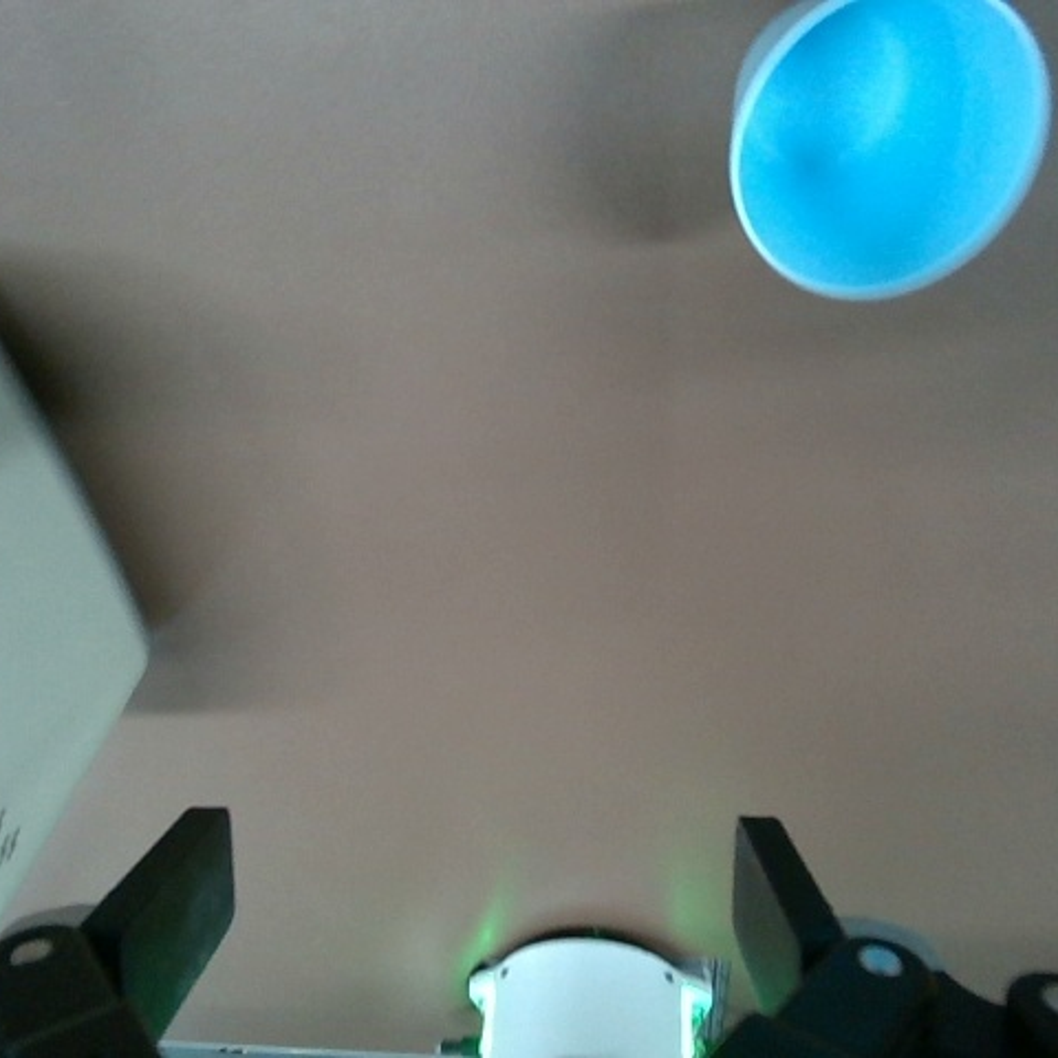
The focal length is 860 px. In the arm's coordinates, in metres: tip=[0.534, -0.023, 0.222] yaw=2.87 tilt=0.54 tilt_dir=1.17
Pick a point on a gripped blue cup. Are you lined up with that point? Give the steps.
Gripped blue cup: pixel (891, 120)
Going straight down, the gripper lands at: (552, 365)
Error right in the picture ≈ 0.113 m
Error up in the picture ≈ 0.094 m
Picture right, in the arm's axes = (cos(yaw), sin(yaw)) = (cos(2.87), sin(2.87)) = (-0.963, 0.268)
Picture up, in the arm's axes = (-sin(yaw), cos(yaw)) = (-0.268, -0.963)
Move = error right · picture right + error up · picture up = 0.113 · (-0.963, 0.268) + 0.094 · (-0.268, -0.963) = (-0.134, -0.060) m
Target = tip + move = (0.534, -0.023) + (-0.134, -0.060) = (0.400, -0.083) m
Length of the move = √((-0.134)² + (-0.060)²) = 0.147 m
Lined up (within 0.02 m)? 0.147 ≥ 0.02, so no
